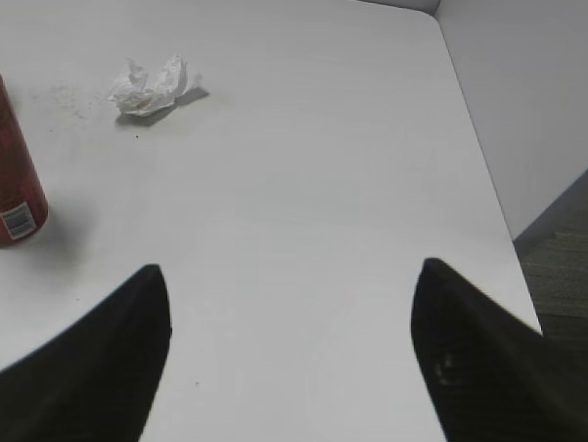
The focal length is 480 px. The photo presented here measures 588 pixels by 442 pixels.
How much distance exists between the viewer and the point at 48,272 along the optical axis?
0.350m

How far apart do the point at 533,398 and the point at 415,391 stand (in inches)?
11.64

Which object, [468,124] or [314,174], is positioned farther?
[468,124]

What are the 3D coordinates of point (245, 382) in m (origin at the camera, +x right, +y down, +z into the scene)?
(-0.033, 0.108, 0.329)

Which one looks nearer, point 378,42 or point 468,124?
point 468,124

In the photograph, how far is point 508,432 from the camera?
3.07 inches

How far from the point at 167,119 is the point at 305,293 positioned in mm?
216

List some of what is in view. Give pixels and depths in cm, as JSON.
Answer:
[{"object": "can", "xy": [8, 171], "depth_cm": 31.2}]

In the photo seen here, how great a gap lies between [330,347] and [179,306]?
113mm

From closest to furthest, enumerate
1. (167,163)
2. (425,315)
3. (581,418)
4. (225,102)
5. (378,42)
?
(581,418) → (425,315) → (167,163) → (225,102) → (378,42)

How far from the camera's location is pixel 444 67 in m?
0.580

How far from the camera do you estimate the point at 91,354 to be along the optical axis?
80mm

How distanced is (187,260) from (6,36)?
31.9 centimetres

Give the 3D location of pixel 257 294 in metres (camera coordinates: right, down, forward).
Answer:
(-0.027, 0.056, 0.367)

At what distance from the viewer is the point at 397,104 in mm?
525

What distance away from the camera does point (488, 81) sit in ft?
1.642

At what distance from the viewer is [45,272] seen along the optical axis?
0.350 meters

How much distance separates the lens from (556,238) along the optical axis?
1.298 meters
